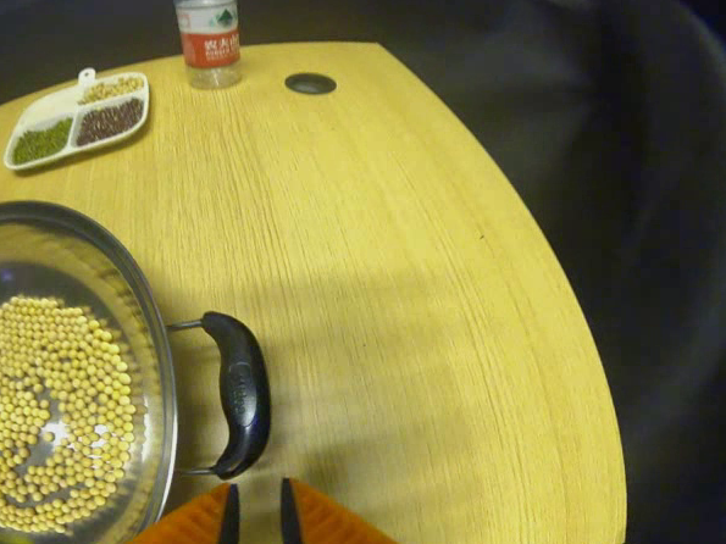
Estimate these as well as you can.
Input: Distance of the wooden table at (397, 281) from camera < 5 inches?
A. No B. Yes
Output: A. No
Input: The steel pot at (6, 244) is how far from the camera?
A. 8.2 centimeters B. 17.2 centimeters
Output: B. 17.2 centimeters
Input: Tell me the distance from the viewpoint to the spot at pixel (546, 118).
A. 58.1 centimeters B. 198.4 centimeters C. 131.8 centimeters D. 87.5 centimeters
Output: A. 58.1 centimeters
